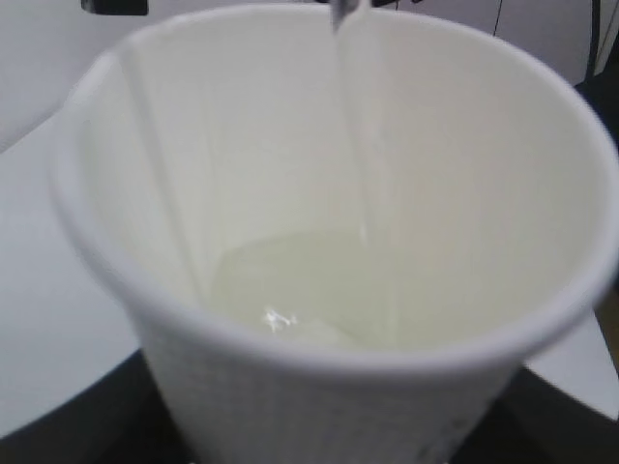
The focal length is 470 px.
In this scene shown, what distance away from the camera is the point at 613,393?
30.0 cm

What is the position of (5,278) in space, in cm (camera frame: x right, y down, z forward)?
(-24.4, 5.0, 38.4)

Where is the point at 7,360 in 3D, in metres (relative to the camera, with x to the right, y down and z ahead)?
(-0.204, 0.097, 0.324)

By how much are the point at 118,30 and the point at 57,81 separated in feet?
0.474

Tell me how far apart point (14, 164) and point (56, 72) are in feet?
0.530

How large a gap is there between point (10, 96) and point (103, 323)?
0.357 metres

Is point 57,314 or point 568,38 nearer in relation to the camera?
point 57,314

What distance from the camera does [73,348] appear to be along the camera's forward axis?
0.335 metres

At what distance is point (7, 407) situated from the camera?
0.298 metres

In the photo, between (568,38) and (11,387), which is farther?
(568,38)

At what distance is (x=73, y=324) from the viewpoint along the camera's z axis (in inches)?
13.80

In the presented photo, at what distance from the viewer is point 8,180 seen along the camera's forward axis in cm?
49.8

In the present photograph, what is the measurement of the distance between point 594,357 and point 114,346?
1.080 ft

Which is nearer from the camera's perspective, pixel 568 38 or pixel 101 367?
pixel 101 367

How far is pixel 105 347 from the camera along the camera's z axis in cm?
33.6

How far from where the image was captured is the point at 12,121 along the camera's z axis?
566 millimetres

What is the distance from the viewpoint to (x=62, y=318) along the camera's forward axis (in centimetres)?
35.5
